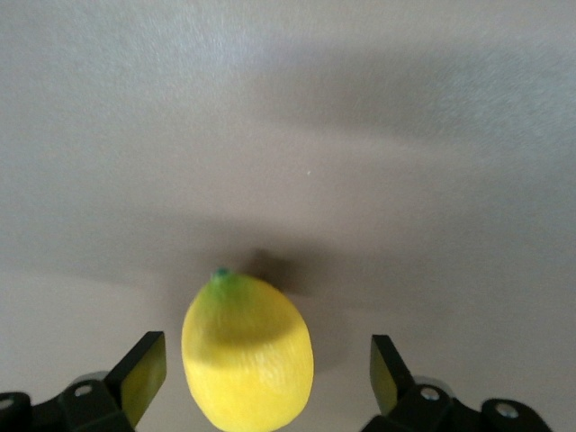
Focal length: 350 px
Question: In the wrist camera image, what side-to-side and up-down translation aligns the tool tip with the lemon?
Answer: left: 0.6cm / up: 1.6cm

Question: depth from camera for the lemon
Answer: 13.4cm

